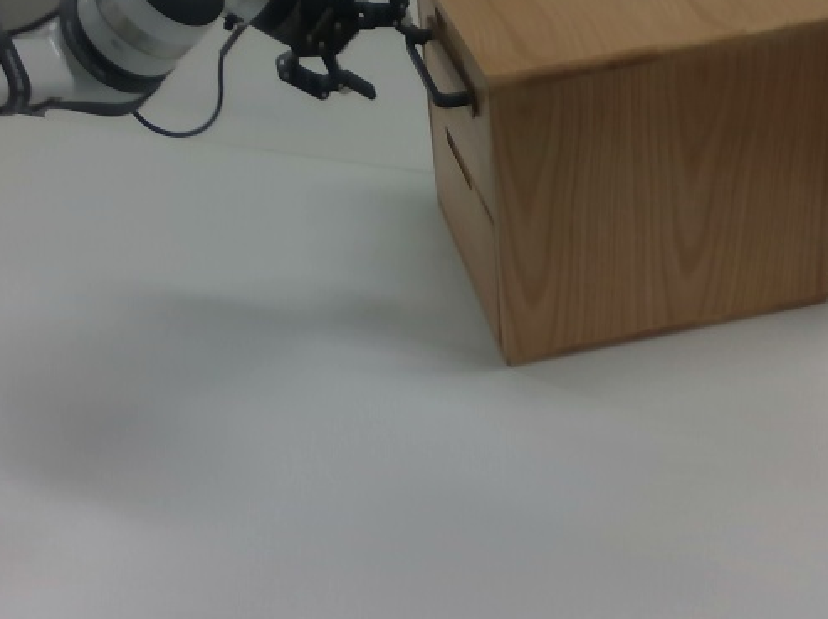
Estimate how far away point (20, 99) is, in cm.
79.2
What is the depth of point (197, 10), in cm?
79.9
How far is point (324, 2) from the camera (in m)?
0.936
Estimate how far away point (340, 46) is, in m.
0.989
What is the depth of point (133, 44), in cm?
80.9
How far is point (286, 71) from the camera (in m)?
0.997
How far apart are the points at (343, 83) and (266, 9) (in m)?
0.127
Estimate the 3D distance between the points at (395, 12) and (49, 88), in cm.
33.9
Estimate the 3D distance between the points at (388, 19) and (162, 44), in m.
0.254
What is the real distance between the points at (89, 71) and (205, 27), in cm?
10.4
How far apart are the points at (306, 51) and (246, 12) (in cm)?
9.5
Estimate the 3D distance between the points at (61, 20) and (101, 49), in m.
0.055
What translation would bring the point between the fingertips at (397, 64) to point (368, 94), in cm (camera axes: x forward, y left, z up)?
0.6, 2.9, -3.0
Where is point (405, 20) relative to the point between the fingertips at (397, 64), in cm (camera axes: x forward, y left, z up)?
-4.4, -0.6, 3.6
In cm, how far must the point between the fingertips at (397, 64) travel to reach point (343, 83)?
5.9
